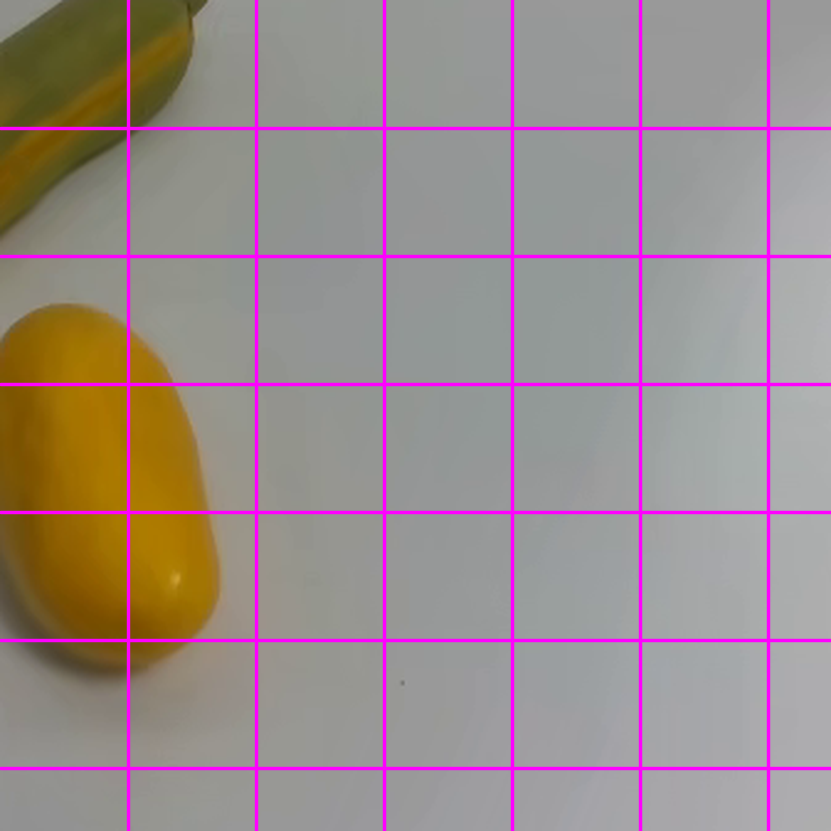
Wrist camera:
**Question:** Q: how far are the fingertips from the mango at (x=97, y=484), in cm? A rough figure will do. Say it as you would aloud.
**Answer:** Twenty-eight centimetres.

